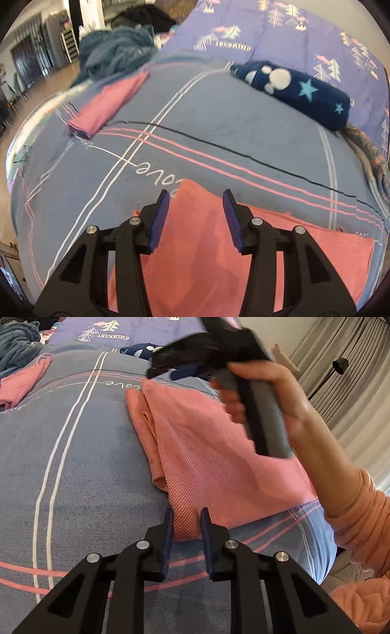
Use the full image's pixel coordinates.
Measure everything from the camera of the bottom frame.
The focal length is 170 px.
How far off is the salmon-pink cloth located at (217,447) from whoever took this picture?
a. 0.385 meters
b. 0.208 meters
b.
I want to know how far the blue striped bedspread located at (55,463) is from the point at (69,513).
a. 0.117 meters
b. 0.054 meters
b.
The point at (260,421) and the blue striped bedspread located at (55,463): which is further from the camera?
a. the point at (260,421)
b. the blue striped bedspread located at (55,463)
a.
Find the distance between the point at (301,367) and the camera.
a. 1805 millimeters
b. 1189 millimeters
b.
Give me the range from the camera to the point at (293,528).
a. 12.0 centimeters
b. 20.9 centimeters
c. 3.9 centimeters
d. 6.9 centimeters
b.
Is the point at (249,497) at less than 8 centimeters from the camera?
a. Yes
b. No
b.
